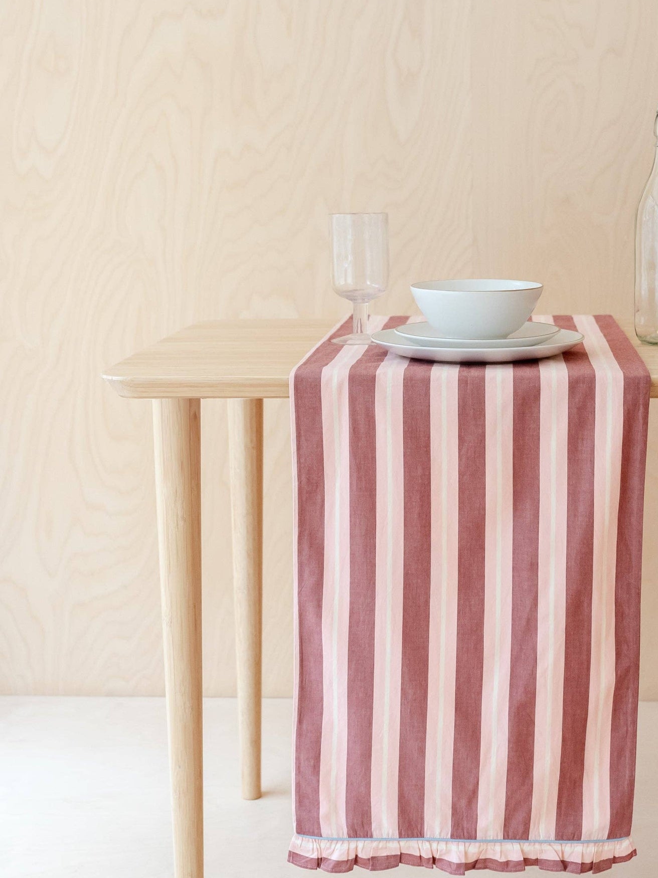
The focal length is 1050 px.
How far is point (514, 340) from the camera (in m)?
1.05
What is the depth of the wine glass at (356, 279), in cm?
110.3
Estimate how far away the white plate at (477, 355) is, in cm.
100.6
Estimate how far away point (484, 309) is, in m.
1.03
